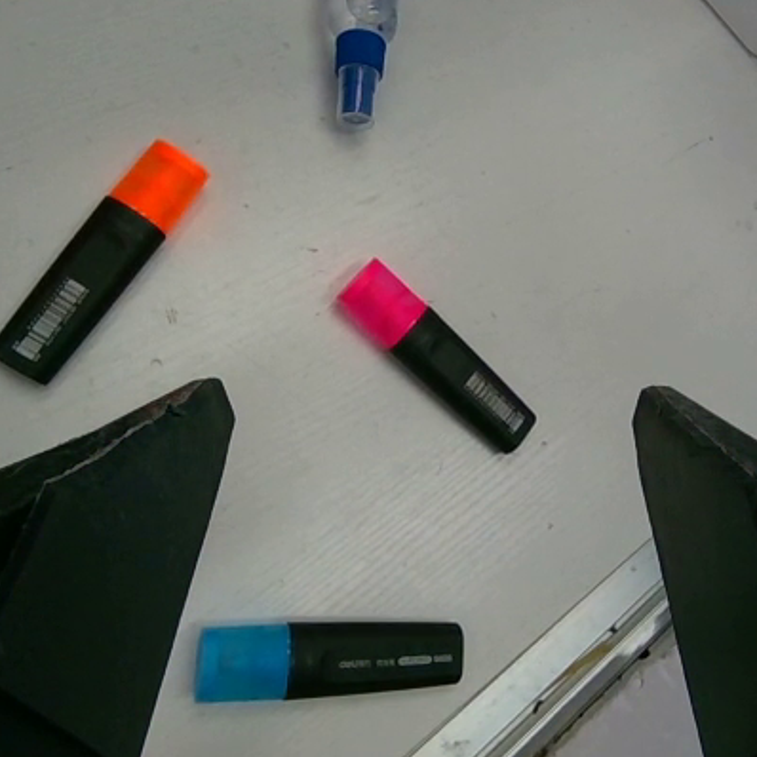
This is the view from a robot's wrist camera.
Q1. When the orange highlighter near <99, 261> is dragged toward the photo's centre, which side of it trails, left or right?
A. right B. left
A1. B. left

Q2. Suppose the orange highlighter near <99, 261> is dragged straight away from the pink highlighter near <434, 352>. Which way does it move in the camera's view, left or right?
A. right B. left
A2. B. left

